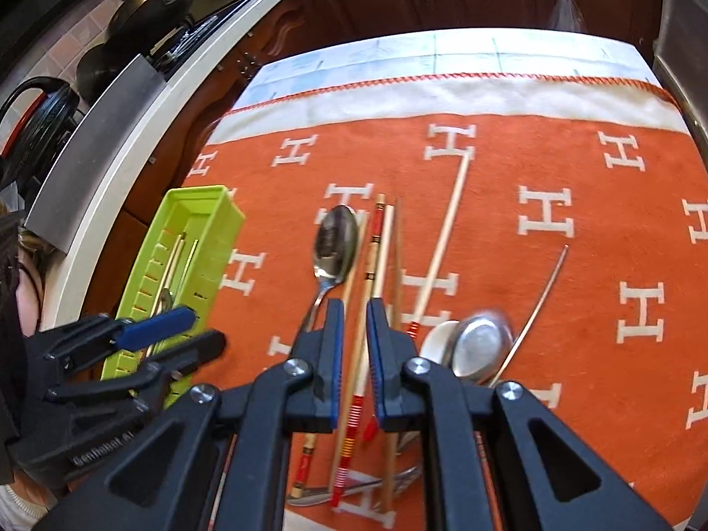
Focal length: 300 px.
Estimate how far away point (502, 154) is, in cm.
23.9
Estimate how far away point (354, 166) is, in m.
0.293
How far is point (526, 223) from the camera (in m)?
0.204
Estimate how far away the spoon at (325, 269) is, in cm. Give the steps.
True size ≈ 2.8 cm
Endpoints: (313, 267), (347, 274)
Size in pixels = √((347 − 313)² + (274 − 267)²) = 35 px
Distance from the camera = focal length × true size / size in pixels = 300 × 2.8 / 35 = 24.0 cm
